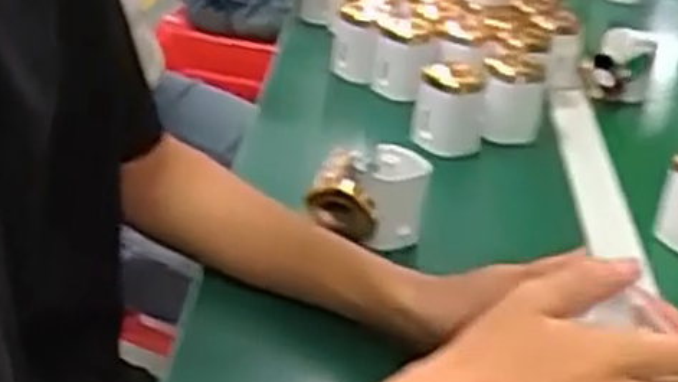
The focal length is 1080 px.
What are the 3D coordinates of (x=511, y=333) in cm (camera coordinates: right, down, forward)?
(9.2, 7.6, 57.9)

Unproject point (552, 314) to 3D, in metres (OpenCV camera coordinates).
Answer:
(0.115, 0.067, 0.586)

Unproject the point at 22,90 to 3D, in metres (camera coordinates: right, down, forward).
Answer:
(-0.164, -0.052, 0.552)

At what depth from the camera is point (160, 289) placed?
4.458 ft

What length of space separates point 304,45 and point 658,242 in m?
0.600

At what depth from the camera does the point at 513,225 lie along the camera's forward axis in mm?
1094

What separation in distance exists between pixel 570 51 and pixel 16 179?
2.546ft

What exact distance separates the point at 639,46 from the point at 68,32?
0.697 meters

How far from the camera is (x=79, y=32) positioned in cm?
73.6

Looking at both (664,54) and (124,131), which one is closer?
(124,131)

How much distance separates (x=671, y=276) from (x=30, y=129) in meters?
0.572

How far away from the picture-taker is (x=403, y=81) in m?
1.120

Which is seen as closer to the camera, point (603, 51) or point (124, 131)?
point (124, 131)

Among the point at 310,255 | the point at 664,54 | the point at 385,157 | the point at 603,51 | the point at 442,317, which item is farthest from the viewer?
the point at 664,54

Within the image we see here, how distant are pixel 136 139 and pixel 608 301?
0.377 m

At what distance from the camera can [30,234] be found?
610 millimetres

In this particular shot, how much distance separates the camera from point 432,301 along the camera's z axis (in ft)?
2.256

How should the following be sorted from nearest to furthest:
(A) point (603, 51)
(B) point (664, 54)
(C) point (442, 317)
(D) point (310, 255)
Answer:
(C) point (442, 317), (D) point (310, 255), (A) point (603, 51), (B) point (664, 54)

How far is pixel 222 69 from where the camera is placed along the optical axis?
88.00 inches

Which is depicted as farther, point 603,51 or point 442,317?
point 603,51

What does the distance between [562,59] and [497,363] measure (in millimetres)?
693

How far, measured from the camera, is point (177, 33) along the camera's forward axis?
88.83 inches

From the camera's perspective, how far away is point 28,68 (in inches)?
22.46
